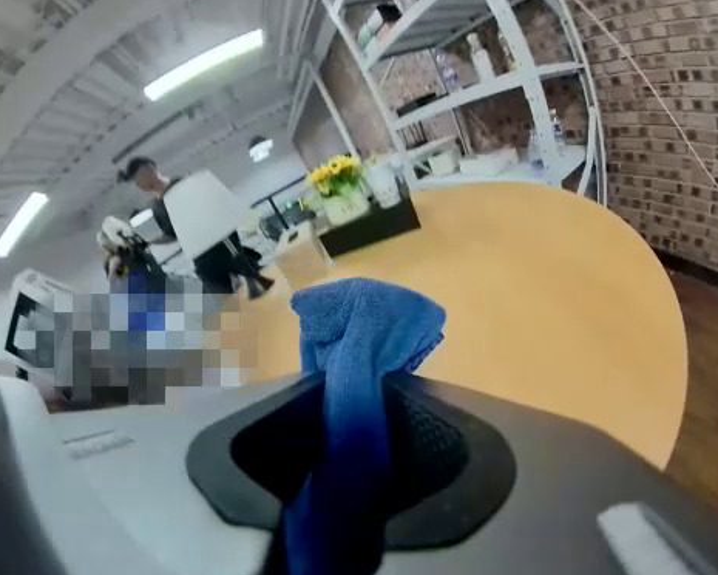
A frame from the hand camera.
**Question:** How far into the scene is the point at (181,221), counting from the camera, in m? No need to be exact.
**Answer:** roughly 0.45m

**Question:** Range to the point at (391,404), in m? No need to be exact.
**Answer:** roughly 0.09m

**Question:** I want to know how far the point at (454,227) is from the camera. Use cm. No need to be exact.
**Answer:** roughly 46cm

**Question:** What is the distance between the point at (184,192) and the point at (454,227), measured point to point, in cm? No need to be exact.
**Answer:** roughly 61cm

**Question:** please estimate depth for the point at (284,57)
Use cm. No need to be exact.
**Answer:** roughly 215cm

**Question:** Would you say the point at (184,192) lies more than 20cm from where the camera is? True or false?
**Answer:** true

